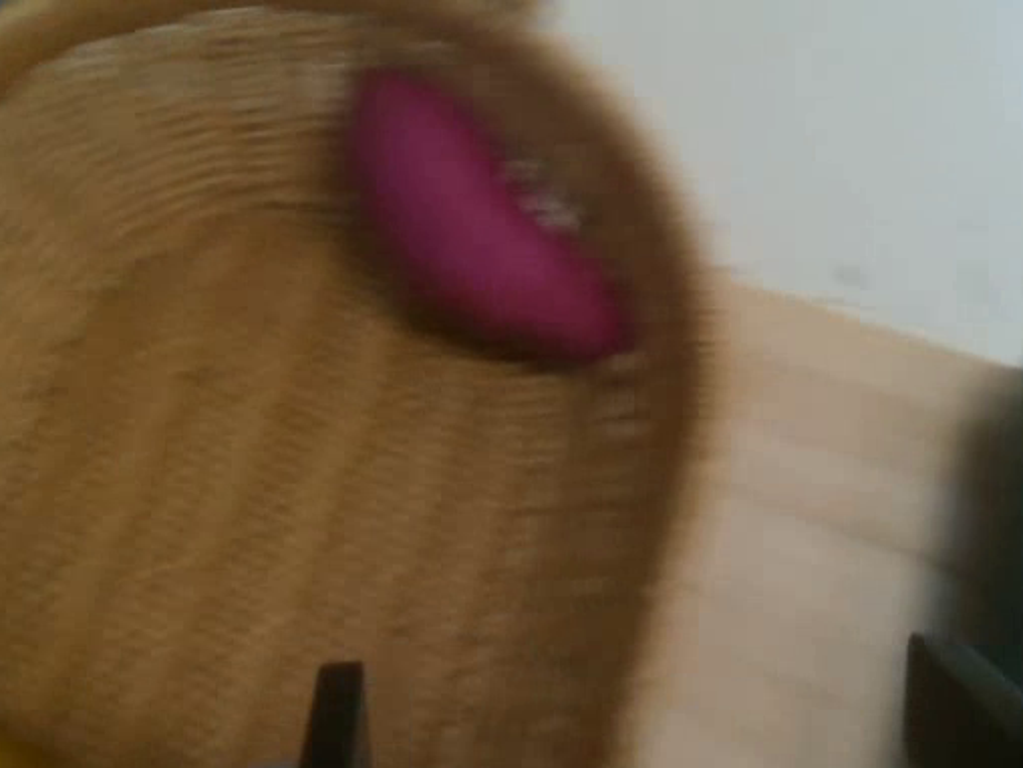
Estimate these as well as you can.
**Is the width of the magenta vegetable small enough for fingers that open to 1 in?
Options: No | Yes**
No

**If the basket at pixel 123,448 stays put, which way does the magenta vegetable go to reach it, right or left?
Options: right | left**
left

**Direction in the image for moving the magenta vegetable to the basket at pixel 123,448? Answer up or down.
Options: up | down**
down

